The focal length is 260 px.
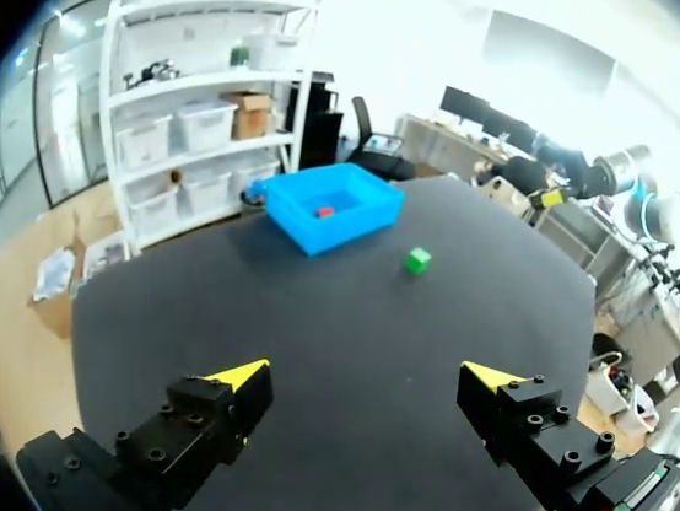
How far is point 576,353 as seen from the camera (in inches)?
12.98

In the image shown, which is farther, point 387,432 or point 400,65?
point 400,65

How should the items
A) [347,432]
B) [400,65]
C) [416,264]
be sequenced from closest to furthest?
[347,432]
[416,264]
[400,65]

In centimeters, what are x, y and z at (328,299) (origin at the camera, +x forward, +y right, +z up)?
(36.3, -1.7, -6.1)

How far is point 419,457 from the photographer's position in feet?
0.67

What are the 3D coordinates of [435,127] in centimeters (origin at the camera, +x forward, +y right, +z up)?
(238.9, 97.7, 138.8)

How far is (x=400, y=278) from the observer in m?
0.42

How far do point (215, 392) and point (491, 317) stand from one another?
0.44 metres

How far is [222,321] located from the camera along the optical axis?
304mm

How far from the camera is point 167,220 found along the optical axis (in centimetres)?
126.5

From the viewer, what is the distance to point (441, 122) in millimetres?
2526

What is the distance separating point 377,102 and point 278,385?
2.71 metres

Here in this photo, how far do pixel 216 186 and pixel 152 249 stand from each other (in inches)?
45.09

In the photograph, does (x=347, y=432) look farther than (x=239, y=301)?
No

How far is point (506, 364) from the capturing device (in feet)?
1.01

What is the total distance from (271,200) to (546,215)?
296.3 centimetres

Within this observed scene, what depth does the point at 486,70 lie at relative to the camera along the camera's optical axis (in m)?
2.29

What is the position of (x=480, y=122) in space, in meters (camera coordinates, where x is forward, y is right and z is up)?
(2.564, 1.689, 1.695)

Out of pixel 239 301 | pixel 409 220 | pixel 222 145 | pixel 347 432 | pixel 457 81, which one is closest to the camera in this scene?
pixel 347 432

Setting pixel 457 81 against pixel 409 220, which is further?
pixel 457 81

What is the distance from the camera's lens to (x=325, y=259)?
0.42 m

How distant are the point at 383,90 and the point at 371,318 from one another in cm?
263.9

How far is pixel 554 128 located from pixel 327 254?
3.34 metres
